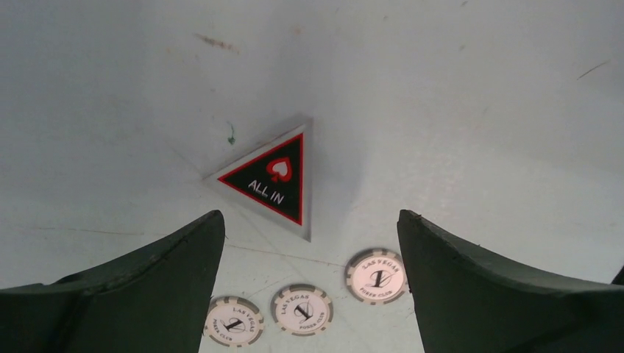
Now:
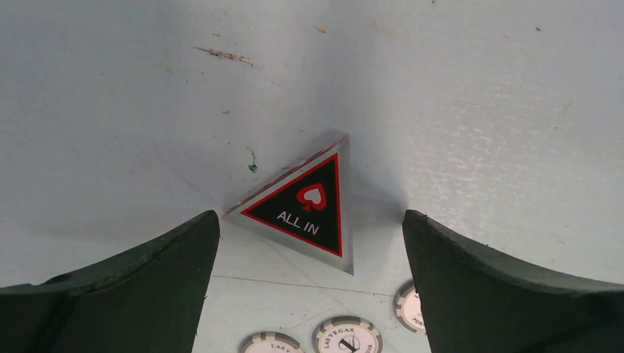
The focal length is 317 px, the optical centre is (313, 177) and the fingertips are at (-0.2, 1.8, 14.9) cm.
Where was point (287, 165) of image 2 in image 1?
[260, 140]
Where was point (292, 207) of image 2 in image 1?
[262, 177]
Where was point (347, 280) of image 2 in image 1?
[305, 249]
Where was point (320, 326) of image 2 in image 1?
[279, 293]
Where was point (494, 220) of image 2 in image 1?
[430, 201]
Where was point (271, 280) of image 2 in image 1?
[238, 245]
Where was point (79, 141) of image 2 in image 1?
[80, 105]
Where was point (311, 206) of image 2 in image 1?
[278, 177]
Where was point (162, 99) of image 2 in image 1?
[160, 74]
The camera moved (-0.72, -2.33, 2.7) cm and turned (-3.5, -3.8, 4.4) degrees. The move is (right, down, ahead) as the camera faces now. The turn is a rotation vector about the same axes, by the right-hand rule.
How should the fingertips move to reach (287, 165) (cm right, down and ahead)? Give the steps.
Match in image 1: (260, 140)
Lens distortion: small
Corrected for the turn = (260, 140) rotated by (3.5, 3.8, -4.4) degrees = (278, 124)
Shift in y = 124 - 165 = -41 px
Pixels from centre = 124 - 177 = -53 px
Depth = (focal length * move down - pixels from centre * move ahead) / shift = (317 * (-2.33) - (-53) * 2.7) / (-41) = (-738.61 - (-143.1)) / (-41) = -595.51 / (-41) = 14.5 cm
Right of the camera = (x - centre x) * depth / focal length = (287 - 313) * 14.5 / 317 = -1.2 cm
Down from the camera = (y - centre y) * depth / focal length = (165 - 177) * 14.5 / 317 = -0.5 cm
From the fingertips = (right, down, depth) - fingertips = (-1.2, -0.5, 14.5) - (-0.2, 1.8, 14.9) = (-1.0, -2.3, -0.4) cm
Between the fingers? no
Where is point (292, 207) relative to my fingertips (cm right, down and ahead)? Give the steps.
Match in image 1: (262, 177)
Lens distortion: small
Corrected for the turn = (262, 177) rotated by (3.5, 3.8, -4.4) degrees = (283, 161)
Shift in y = 161 - 207 = -46 px
Pixels from centre = 161 - 177 = -16 px
Depth = (focal length * move down - pixels from centre * move ahead) / shift = (317 * (-2.33) - (-16) * 2.7) / (-46) = (-738.61 - (-43.2)) / (-46) = -695.41 / (-46) = 15.1 cm
Right of the camera = (x - centre x) * depth / focal length = (292 - 313) * 15.1 / 317 = -1.0 cm
Down from the camera = (y - centre y) * depth / focal length = (207 - 177) * 15.1 / 317 = 1.4 cm
From the fingertips = (right, down, depth) - fingertips = (-1.0, 1.4, 15.1) - (-0.2, 1.8, 14.9) = (-0.8, -0.4, 0.2) cm
Between the fingers? yes
